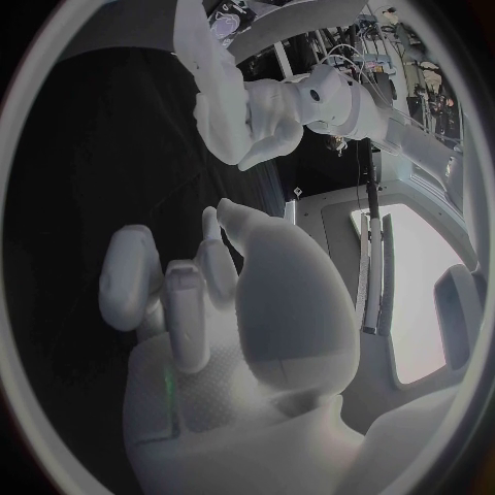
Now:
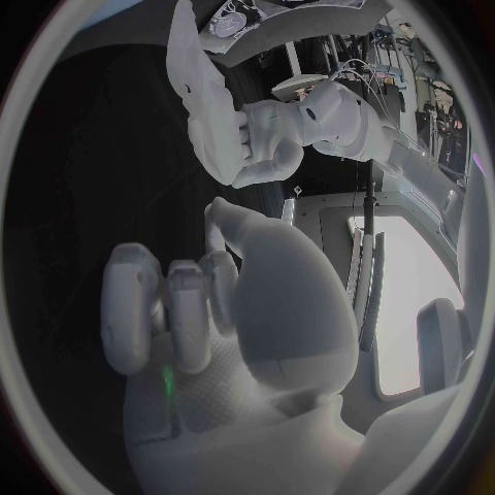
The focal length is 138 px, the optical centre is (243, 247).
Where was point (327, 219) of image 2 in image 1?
[329, 216]
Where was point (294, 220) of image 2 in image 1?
[296, 221]
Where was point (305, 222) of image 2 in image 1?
[308, 222]
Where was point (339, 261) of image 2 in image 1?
[345, 257]
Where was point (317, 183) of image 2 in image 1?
[316, 182]
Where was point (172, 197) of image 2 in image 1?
[175, 203]
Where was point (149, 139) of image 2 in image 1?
[148, 147]
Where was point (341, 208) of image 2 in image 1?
[343, 204]
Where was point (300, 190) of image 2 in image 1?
[300, 191]
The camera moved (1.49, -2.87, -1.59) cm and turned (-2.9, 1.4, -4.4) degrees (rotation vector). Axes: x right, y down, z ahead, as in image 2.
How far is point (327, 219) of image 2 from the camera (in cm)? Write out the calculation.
Same point in image 1: (329, 216)
Lens distortion: too large to triangulate
Depth by eye ≈ 215.7 cm
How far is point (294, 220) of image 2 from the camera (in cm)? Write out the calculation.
Same point in image 1: (296, 221)
Lens distortion: small
Without the rotation = (296, 221) rotated by (2.9, -1.4, 4.4) degrees = (295, 218)
Shift in y = 218 - 220 = -2 px, too small to triangulate
Depth by eye ≈ 250.2 cm
